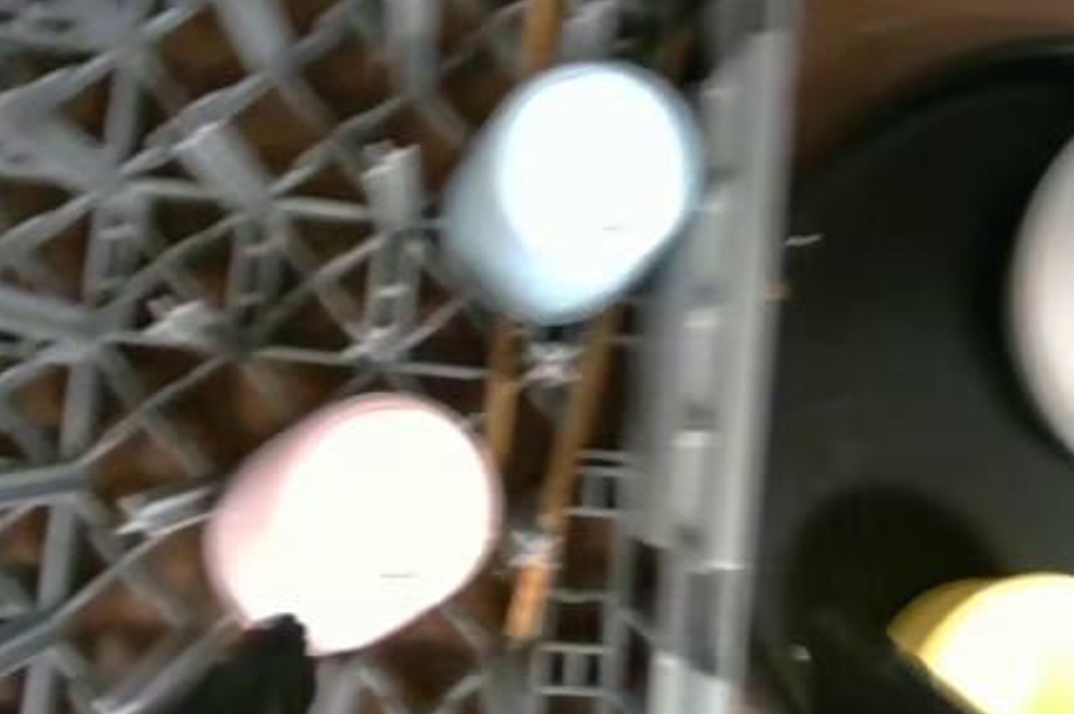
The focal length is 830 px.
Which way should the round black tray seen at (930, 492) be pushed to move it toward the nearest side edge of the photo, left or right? right
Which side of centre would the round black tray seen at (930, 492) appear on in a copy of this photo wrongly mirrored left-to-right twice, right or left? right
